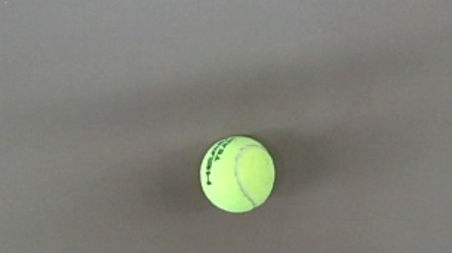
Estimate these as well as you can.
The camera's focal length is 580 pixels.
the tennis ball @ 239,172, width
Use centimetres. 6.4 cm
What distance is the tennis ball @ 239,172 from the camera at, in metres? 0.479 m
